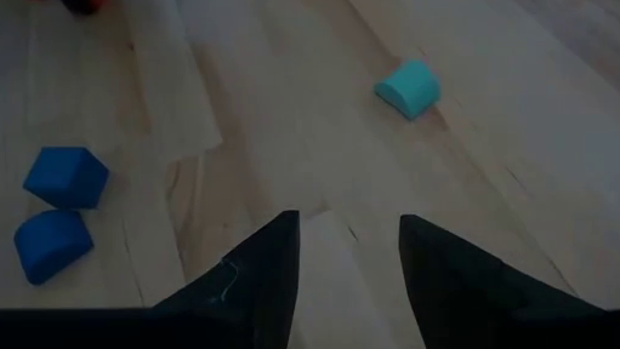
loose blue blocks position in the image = [53, 245]
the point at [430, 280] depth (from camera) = 8.4 cm
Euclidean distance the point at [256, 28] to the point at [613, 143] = 27.1 cm
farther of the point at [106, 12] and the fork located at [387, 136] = not in frame
